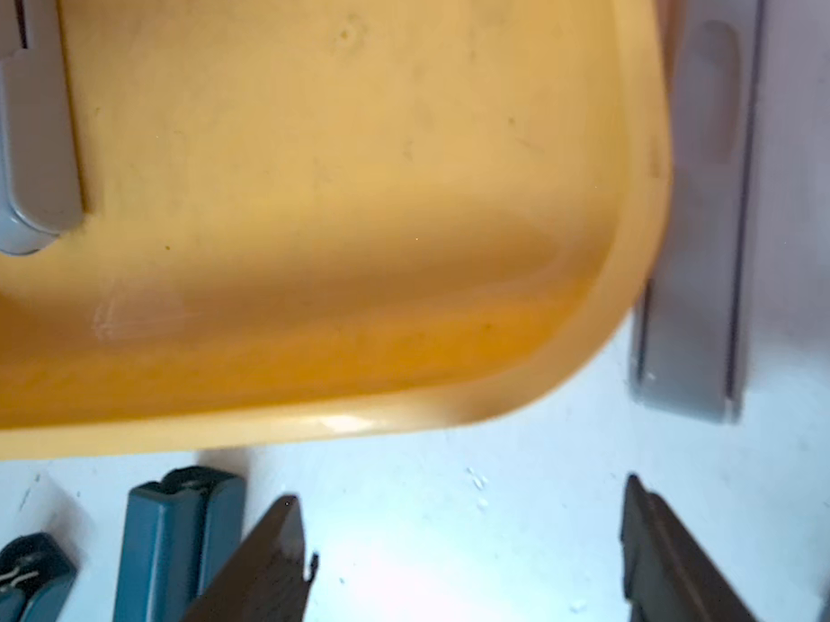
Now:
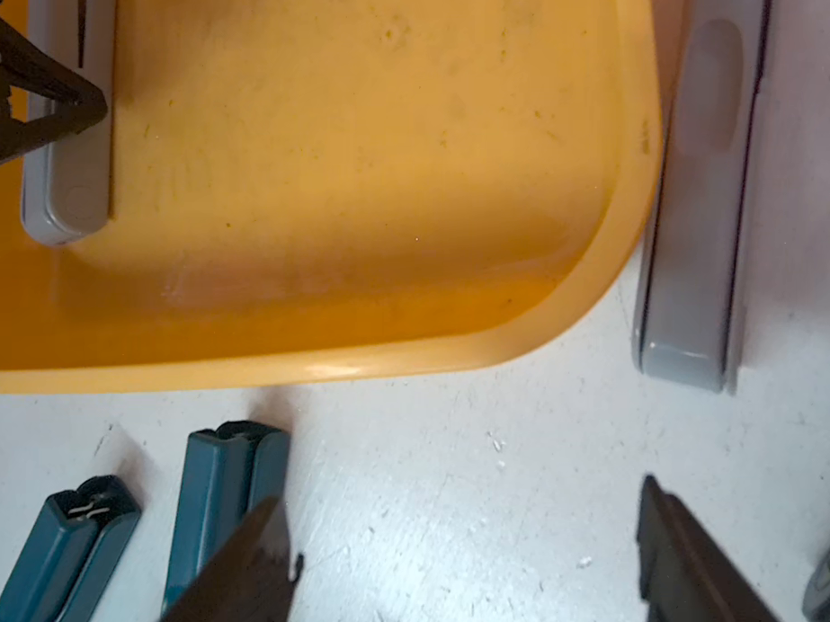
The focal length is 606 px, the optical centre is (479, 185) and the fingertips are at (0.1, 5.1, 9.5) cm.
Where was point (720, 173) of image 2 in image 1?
[718, 186]
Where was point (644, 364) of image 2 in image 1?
[640, 392]
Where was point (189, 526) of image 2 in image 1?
[133, 592]
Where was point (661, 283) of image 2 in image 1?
[658, 305]
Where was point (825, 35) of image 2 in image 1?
[814, 35]
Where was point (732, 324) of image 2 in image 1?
[736, 348]
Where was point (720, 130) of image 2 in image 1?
[718, 141]
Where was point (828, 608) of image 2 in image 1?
out of view
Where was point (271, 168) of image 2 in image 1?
[215, 183]
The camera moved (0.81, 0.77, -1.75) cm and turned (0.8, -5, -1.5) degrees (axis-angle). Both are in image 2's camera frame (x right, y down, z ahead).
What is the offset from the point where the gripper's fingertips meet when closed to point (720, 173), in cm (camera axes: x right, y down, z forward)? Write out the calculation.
Match in image 1: (718, 186)
Lens distortion: small
Without the rotation = (718, 186) rotated by (-0.8, 5, 1.5) degrees = (781, 202)
Disparity in x = 781 − 720 = 61 px
Pixels from centre = 781 − 479 = 302 px
Depth = (focal length × move right − pixels from centre × move ahead) / disparity = (606 × 0.81 − 302 × (-1.75)) / 61 = (490.86 − (-528.5)) / 61 = 1019.36 / 61 = 16.7 cm
Right of the camera = (x − centre x) × depth / focal length = (720 − 479) × 16.7 / 606 = 6.6 cm
Down from the camera = (y − centre y) × depth / focal length = (173 − 185) × 16.7 / 606 = -0.3 cm
From the fingertips = (right, down, depth) − fingertips = (6.6, -0.3, 16.7) − (0.1, 5.1, 9.5) = (6.5, -5.4, 7.2) cm
Would the fingertips close on that exact spot? no
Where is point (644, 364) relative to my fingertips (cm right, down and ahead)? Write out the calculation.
Match in image 1: (640, 392)
Lens distortion: small
Without the rotation = (640, 392) rotated by (-0.8, 5, 1.5) degrees = (693, 412)
Disparity in x = 693 − 644 = 49 px
Pixels from centre = 693 − 479 = 214 px
Depth = (focal length × move right − pixels from centre × move ahead) / disparity = (606 × 0.81 − 214 × (-1.75)) / 49 = (490.86 − (-374.5)) / 49 = 865.36 / 49 = 17.7 cm
Right of the camera ≈ 4.8 cm
Down from the camera ≈ 4.9 cm
From the fingertips = (right, down, depth) − fingertips = (4.8, 4.9, 17.7) − (0.1, 5.1, 9.5) = (4.7, -0.2, 8.2) cm
Would the fingertips close on that exact spot? no
